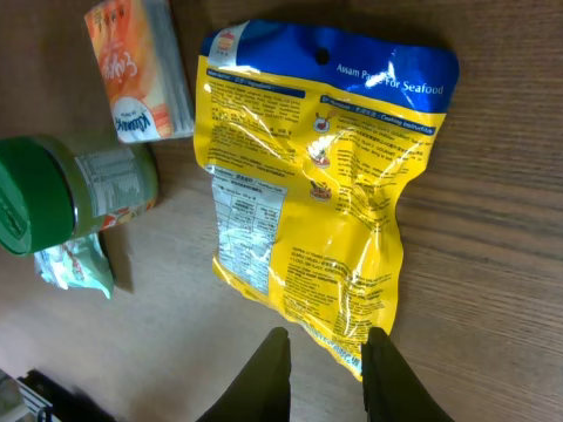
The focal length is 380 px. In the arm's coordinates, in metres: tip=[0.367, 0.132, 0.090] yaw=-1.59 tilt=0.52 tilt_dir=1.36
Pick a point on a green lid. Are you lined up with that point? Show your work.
Green lid: pixel (18, 189)
Going straight down, the gripper lands at: (427, 223)
Gap right in the picture ≈ -0.188 m
Gap up in the picture ≈ 0.010 m
Picture right, in the arm's axes = (cos(yaw), sin(yaw)) = (cos(-1.59), sin(-1.59)) = (-0.019, -1.000)
Picture up, in the arm's axes = (-sin(yaw), cos(yaw)) = (1.000, -0.019)
Move = gap right · picture right + gap up · picture up = -0.188 · (-0.019, -1.000) + 0.010 · (1.000, -0.019) = (0.014, 0.188) m
Target = tip + move = (0.367, 0.132) + (0.014, 0.188) = (0.381, 0.320) m
Length of the move = √(0.014² + 0.188²) = 0.189 m
Lined up (within 0.02 m)? 0.189 ≥ 0.02, so no
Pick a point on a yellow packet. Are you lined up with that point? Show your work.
Yellow packet: pixel (323, 99)
Going straight down, the gripper lands at: (427, 223)
Gap right in the picture ≈ -0.048 m
Gap up in the picture ≈ 0.055 m
Picture right, in the arm's axes = (cos(yaw), sin(yaw)) = (cos(-1.59), sin(-1.59)) = (-0.019, -1.000)
Picture up, in the arm's axes = (-sin(yaw), cos(yaw)) = (1.000, -0.019)
Move = gap right · picture right + gap up · picture up = -0.048 · (-0.019, -1.000) + 0.055 · (1.000, -0.019) = (0.056, 0.047) m
Target = tip + move = (0.367, 0.132) + (0.056, 0.047) = (0.423, 0.179) m
Length of the move = √(0.056² + 0.047²) = 0.073 m
Lined up (within 0.02 m)? 0.073 ≥ 0.02, so no
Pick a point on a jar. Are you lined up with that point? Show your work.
Jar: pixel (52, 195)
Going straight down, the gripper lands at: (427, 223)
Gap right in the picture ≈ -0.184 m
Gap up in the picture ≈ 0.004 m
Picture right, in the arm's axes = (cos(yaw), sin(yaw)) = (cos(-1.59), sin(-1.59)) = (-0.019, -1.000)
Picture up, in the arm's axes = (-sin(yaw), cos(yaw)) = (1.000, -0.019)
Move = gap right · picture right + gap up · picture up = -0.184 · (-0.019, -1.000) + 0.004 · (1.000, -0.019) = (0.007, 0.184) m
Target = tip + move = (0.367, 0.132) + (0.007, 0.184) = (0.374, 0.316) m
Length of the move = √(0.007² + 0.184²) = 0.184 m
Lined up (within 0.02 m)? 0.184 ≥ 0.02, so no
